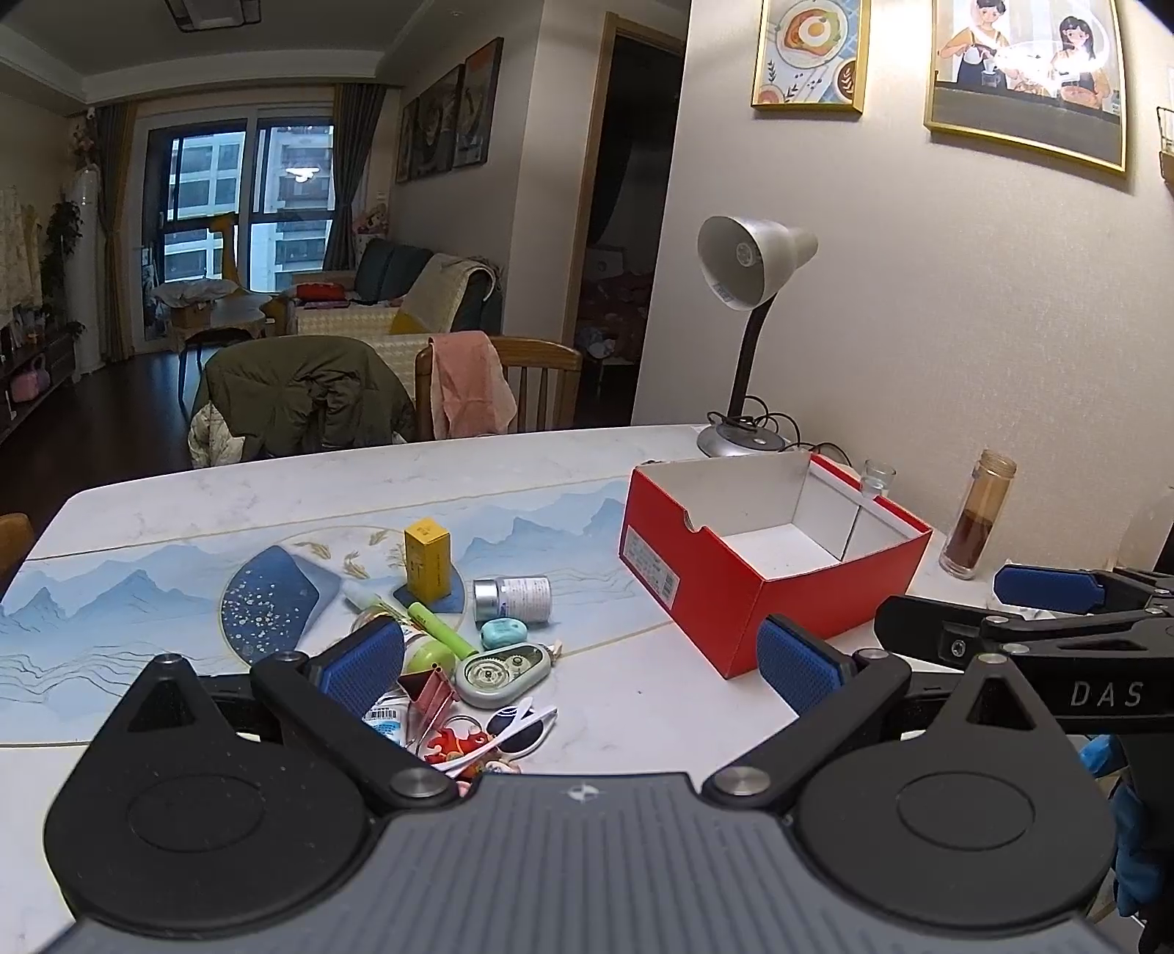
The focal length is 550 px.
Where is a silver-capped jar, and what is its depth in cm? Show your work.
Pixel: (513, 599)
Edges: (473, 603), (552, 601)
Span in pixels = √((552 − 473)² + (603 − 601)²) = 79 px
Real span ≈ 7.0 cm
Depth = focal length × real span ÷ span in pixels = 550 × 7.0 ÷ 79 = 48.7 cm
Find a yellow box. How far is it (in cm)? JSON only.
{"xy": [427, 558], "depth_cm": 48.3}
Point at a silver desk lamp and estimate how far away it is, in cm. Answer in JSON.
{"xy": [741, 294], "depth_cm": 74.3}
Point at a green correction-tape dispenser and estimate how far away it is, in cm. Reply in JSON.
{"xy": [502, 672], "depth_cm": 42.4}
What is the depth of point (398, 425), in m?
1.420
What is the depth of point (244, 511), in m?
0.596
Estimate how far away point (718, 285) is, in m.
0.768
